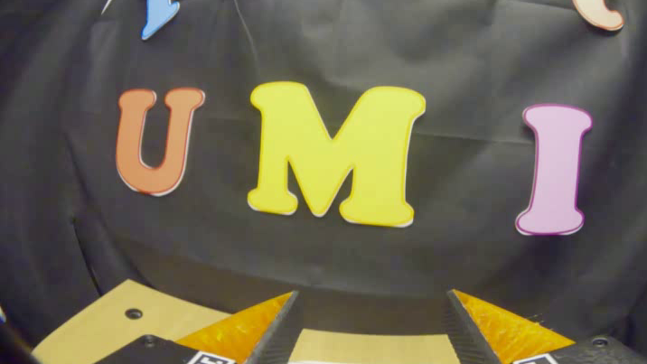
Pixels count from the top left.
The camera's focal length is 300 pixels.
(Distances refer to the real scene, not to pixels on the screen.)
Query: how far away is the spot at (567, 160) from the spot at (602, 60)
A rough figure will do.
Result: approximately 30 centimetres
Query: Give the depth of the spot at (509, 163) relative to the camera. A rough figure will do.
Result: approximately 47 centimetres
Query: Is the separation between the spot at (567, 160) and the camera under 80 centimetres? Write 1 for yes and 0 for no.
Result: 1
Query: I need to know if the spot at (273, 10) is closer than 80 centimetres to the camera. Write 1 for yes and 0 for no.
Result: 1
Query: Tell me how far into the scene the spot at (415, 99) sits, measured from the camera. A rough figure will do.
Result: approximately 51 centimetres
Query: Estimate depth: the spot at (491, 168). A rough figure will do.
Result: approximately 48 centimetres
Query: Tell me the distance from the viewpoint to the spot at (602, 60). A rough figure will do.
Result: approximately 35 centimetres
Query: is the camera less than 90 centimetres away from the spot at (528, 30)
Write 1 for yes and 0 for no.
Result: 1
